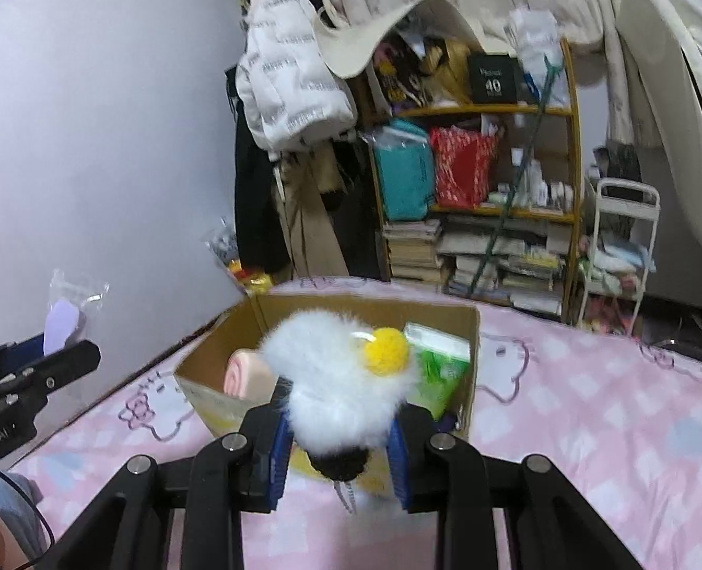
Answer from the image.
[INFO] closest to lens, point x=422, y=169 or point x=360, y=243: point x=422, y=169
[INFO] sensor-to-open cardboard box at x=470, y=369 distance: 220 mm
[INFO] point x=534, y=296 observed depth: 981 mm
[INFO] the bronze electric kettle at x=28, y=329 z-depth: no bronze electric kettle in view
